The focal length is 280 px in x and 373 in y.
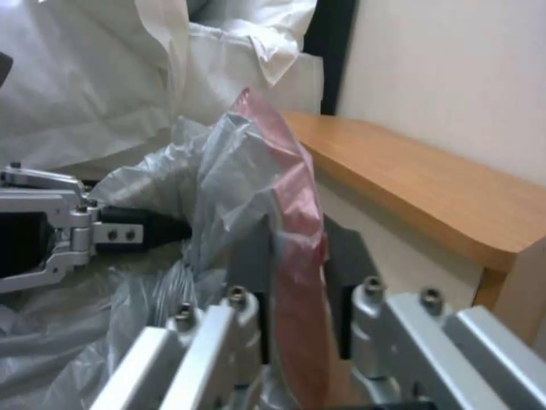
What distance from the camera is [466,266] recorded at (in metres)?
0.217

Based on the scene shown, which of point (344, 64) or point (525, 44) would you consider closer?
point (525, 44)

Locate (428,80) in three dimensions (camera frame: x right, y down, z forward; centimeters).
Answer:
(30.5, -18.4, 54.3)

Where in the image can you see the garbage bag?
(298,228)

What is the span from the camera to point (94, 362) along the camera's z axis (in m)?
0.157

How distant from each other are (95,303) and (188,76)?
36.9 cm

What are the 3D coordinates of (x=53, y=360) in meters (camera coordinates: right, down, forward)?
(-0.127, 0.067, 0.157)

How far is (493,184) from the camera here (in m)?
0.362

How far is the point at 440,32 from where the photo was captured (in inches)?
20.50

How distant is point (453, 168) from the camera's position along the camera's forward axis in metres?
0.402

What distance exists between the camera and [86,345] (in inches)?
6.47

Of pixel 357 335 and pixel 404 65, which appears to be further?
pixel 404 65

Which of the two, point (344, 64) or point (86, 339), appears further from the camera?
point (344, 64)

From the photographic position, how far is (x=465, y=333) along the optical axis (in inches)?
2.74

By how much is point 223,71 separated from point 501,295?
478mm

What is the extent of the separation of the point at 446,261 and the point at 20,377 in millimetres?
295

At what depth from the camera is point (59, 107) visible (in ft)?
1.198

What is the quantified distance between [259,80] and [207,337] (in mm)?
537
